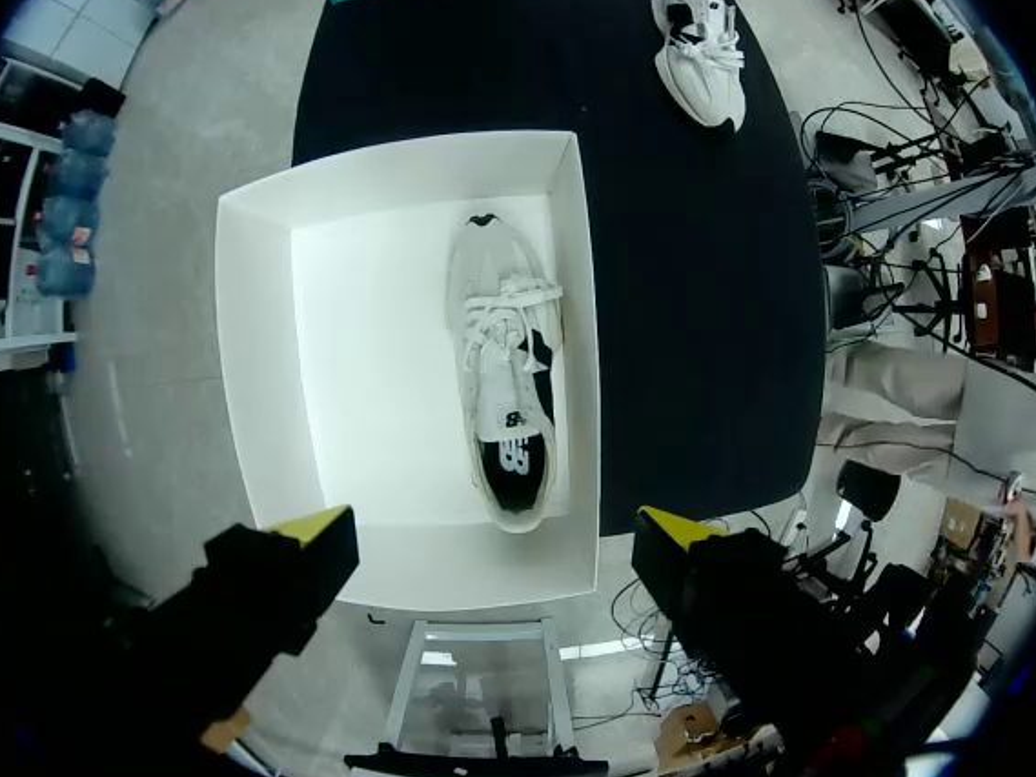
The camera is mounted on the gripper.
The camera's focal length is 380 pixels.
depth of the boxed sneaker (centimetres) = 31.9
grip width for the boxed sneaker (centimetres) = 8.4
